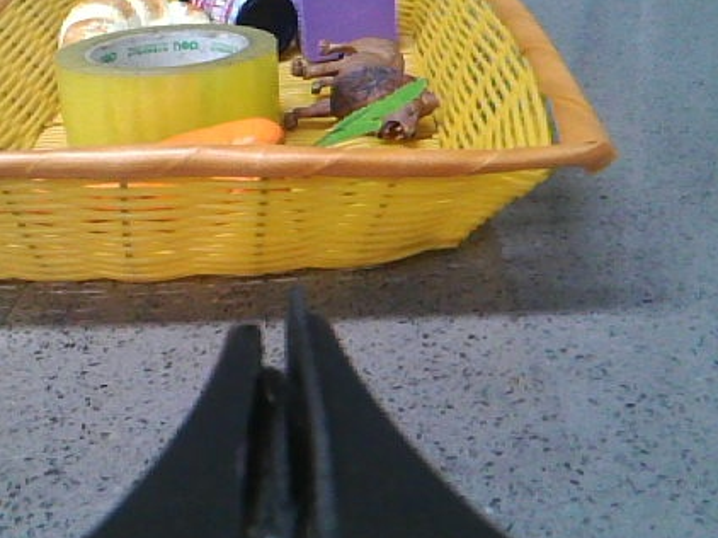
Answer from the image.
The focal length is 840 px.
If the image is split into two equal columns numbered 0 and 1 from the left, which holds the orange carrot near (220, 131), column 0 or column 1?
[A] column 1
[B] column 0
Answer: [B] column 0
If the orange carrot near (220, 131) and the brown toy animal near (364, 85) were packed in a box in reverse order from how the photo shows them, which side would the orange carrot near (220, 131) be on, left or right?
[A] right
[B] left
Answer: [A] right
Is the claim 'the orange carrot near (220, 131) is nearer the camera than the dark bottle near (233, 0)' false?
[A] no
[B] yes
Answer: [A] no
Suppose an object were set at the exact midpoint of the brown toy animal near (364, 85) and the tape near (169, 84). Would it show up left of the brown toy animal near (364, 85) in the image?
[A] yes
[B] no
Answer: [A] yes
